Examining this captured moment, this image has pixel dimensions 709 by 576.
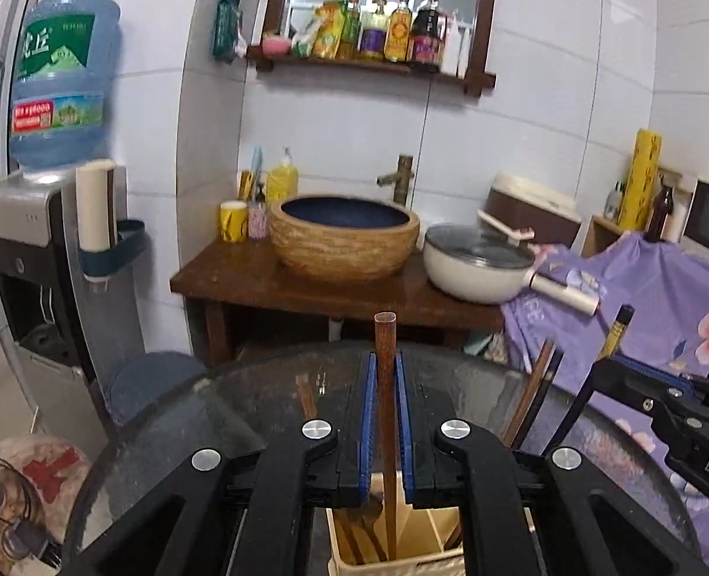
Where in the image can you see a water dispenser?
(37, 237)

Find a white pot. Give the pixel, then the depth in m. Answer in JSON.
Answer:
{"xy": [476, 266], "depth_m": 0.744}

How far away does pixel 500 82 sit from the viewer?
951 mm

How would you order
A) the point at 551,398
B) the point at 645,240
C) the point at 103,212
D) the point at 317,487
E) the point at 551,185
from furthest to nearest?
the point at 551,185 > the point at 645,240 > the point at 103,212 > the point at 551,398 > the point at 317,487

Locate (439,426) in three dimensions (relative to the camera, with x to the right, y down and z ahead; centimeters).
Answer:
(2.0, 3.4, 8.0)

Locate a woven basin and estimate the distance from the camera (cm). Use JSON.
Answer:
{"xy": [344, 240], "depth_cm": 75.3}

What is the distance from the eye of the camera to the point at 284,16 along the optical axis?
0.892 m

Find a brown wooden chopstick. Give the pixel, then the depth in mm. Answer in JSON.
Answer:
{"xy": [385, 337], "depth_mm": 120}

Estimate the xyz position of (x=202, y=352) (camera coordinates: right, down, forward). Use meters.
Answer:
(-0.454, 0.196, 0.993)

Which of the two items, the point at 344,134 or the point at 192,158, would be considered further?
the point at 344,134

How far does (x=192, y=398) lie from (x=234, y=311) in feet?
1.465

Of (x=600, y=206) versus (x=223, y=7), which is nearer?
(x=223, y=7)

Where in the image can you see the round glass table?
(183,436)

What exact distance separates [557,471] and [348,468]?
4.5cm

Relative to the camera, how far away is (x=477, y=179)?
1.098 m

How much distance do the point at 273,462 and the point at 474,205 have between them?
3.895ft

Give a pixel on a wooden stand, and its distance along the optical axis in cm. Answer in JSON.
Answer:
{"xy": [248, 284], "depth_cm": 81.0}

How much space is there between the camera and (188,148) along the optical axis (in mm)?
760

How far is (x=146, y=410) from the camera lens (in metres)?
0.424

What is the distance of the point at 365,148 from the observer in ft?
3.525

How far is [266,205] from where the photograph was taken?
1.018m

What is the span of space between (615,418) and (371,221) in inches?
32.85

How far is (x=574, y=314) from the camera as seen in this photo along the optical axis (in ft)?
2.382
